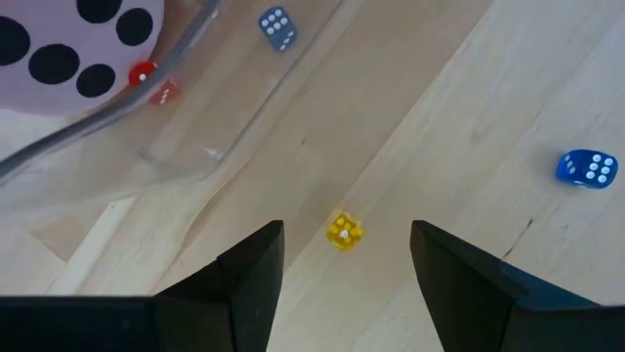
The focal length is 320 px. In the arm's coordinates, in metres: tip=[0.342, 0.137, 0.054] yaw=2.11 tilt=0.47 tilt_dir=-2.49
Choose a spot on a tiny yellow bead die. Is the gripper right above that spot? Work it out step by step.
Tiny yellow bead die: at (346, 231)
Going straight down, the gripper lands at: (342, 229)
Offset right in the image ≈ 0.002 m
Offset up in the image ≈ -0.001 m
Image right, in the arm's axes = (cos(yaw), sin(yaw)) = (cos(2.11), sin(2.11)) = (-0.513, 0.858)
Image up, in the arm's axes = (-sin(yaw), cos(yaw)) = (-0.858, -0.513)
Move = offset right × image right + offset up × image up = 0.002 × (-0.513, 0.858) + (-0.001) × (-0.858, -0.513) = (0.000, 0.002) m
New position = tip + move = (0.342, 0.137) + (0.000, 0.002) = (0.342, 0.139) m
Distance to move = √(0.000² + 0.002²) = 0.002 m
Lined up (within 0.02 m)? 0.002 < 0.02, so yes
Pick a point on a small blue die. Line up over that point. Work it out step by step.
Small blue die: at (587, 169)
Going straight down, the gripper lands at: (342, 229)
Offset right in the image ≈ 0.102 m
Offset up in the image ≈ 0.024 m
Image right, in the arm's axes = (cos(yaw), sin(yaw)) = (cos(2.11), sin(2.11)) = (-0.513, 0.858)
Image up, in the arm's axes = (-sin(yaw), cos(yaw)) = (-0.858, -0.513)
Move = offset right × image right + offset up × image up = 0.102 × (-0.513, 0.858) + 0.024 × (-0.858, -0.513) = (-0.073, 0.075) m
New position = tip + move = (0.342, 0.137) + (-0.073, 0.075) = (0.269, 0.212) m
Distance to move = √((-0.073)² + 0.075²) = 0.105 m
Lined up before the move (within 0.02 m)? 0.105 ≥ 0.02, so no
